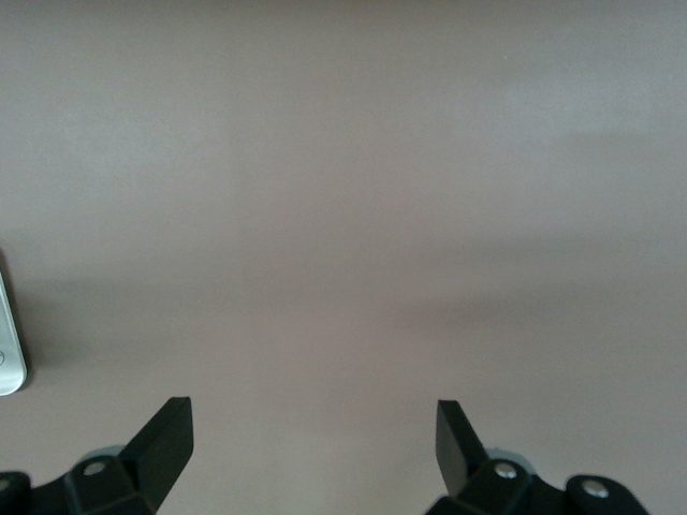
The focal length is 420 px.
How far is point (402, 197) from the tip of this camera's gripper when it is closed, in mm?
415

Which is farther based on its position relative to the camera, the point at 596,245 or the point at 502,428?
the point at 502,428

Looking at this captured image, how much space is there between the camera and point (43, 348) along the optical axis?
562mm

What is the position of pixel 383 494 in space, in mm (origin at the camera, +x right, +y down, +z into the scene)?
(57, 359, 630)

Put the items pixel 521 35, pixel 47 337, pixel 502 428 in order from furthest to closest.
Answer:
pixel 502 428, pixel 47 337, pixel 521 35

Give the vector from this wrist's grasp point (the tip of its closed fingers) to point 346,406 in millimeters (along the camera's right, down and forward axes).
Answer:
(11, 153, 435)

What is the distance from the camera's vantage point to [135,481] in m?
0.11

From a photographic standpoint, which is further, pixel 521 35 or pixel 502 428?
pixel 502 428

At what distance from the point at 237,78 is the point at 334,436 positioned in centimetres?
50.5

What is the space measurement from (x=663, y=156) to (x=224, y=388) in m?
0.68

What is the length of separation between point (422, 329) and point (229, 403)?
294 mm

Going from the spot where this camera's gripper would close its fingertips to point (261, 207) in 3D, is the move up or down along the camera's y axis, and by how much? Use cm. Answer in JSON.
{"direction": "up", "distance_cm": 12.7}

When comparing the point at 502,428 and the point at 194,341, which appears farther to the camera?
the point at 502,428

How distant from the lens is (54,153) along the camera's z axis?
1.689 feet

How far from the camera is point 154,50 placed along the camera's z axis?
0.50 metres

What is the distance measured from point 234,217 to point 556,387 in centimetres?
52.1

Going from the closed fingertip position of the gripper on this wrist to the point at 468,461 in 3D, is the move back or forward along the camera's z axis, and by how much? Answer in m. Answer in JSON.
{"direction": "back", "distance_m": 0.050}

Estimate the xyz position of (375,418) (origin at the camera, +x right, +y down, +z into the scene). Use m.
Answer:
(0.042, 0.233, 0.605)

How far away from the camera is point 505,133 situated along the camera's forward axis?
0.54 m

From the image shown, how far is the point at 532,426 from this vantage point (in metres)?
0.62

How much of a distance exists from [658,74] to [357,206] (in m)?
0.42

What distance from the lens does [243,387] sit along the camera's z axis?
58.6 cm

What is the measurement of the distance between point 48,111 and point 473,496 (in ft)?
2.02

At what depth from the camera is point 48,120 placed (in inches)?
19.97

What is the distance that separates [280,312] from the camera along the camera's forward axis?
568mm

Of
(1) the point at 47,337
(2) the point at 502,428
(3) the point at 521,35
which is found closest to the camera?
(3) the point at 521,35

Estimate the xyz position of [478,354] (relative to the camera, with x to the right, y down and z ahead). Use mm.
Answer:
(189, 136, 592)
